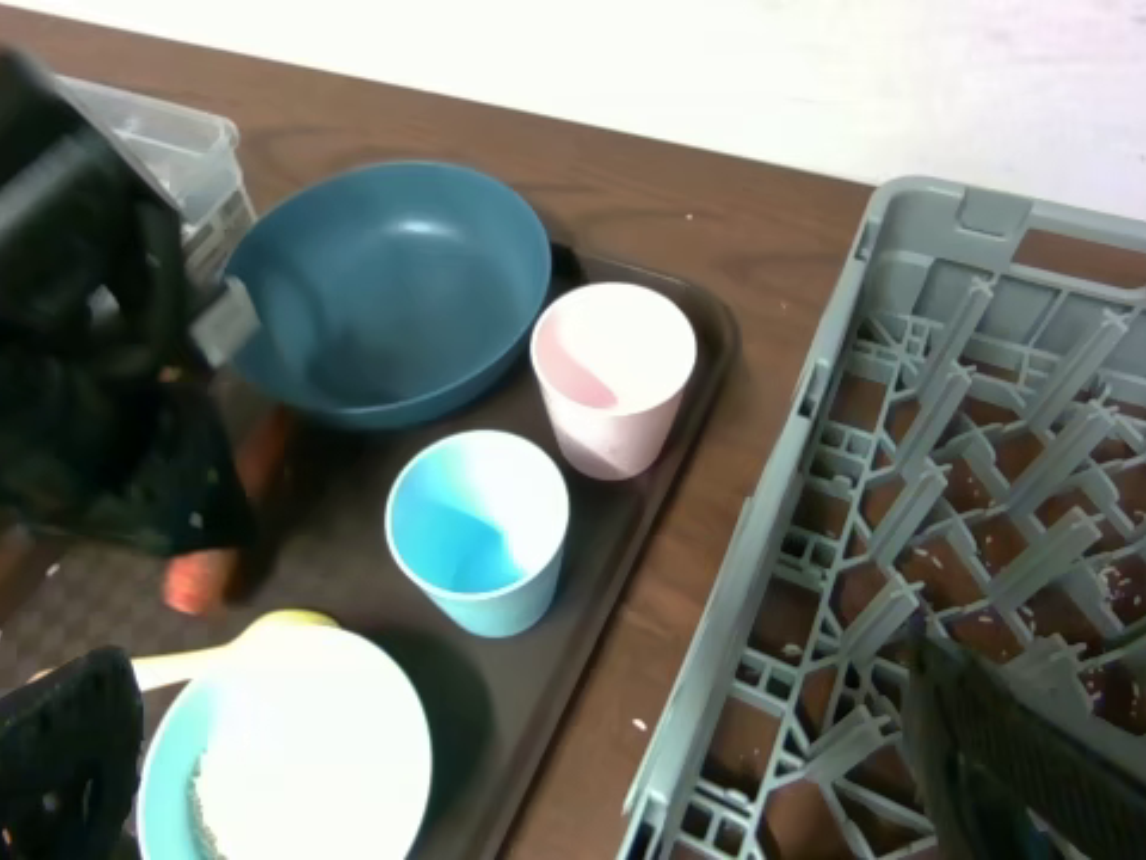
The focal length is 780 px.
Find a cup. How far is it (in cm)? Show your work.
Pixel: (612, 345)
Endpoints: (591, 285), (651, 464)
Apparent size = sqrt((651 - 591)**2 + (464 - 285)**2) = 189 px
Real size ~ 9.5 cm
Depth = focal length * real size / apparent size = 780 * 9.5 / 189 = 39.2 cm
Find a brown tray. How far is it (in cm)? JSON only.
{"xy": [495, 682], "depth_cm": 36.2}
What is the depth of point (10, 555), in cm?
43.1
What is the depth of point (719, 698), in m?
0.305
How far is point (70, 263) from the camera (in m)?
0.235
